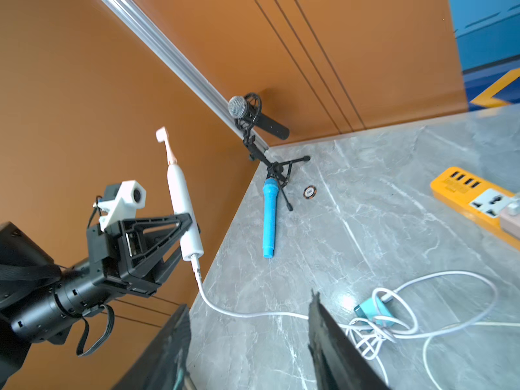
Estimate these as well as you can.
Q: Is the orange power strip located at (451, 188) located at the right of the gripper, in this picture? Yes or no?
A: Yes.
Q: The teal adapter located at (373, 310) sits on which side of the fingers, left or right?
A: right
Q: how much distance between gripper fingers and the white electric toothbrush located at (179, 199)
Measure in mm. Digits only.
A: 220
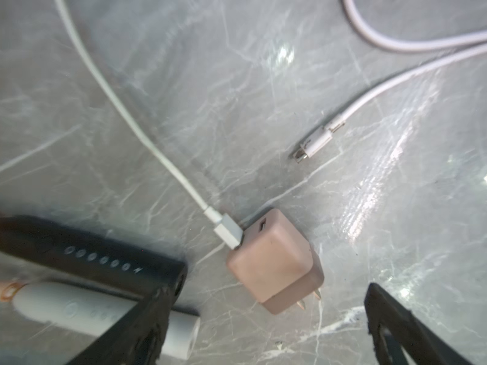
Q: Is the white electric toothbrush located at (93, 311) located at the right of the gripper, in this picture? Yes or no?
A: No.
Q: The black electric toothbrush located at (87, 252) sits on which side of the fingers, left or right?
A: left
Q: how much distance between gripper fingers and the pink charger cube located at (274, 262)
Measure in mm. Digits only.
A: 20
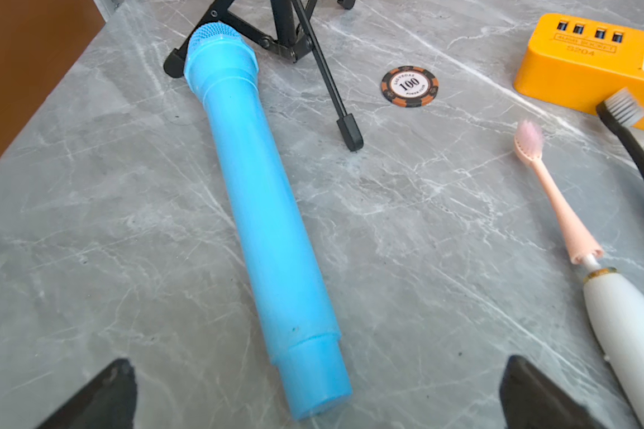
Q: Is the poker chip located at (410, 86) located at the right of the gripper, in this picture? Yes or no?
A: Yes.
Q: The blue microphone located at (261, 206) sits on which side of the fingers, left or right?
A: left
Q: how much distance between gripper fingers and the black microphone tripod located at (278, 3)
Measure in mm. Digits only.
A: 219
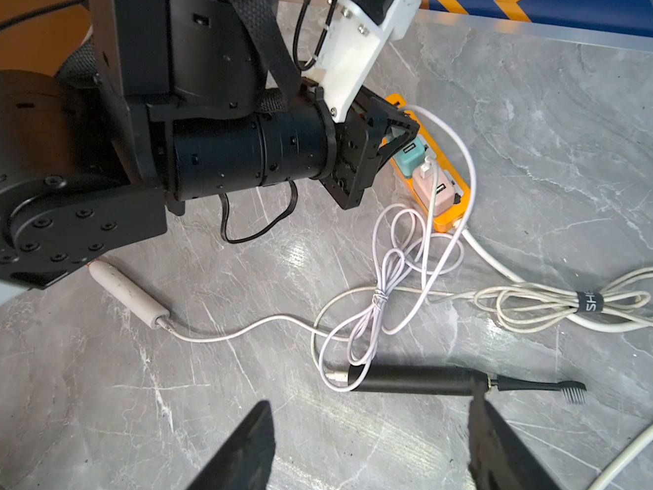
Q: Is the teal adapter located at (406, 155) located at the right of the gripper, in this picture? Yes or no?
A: Yes.
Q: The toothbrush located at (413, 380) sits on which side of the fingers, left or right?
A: right
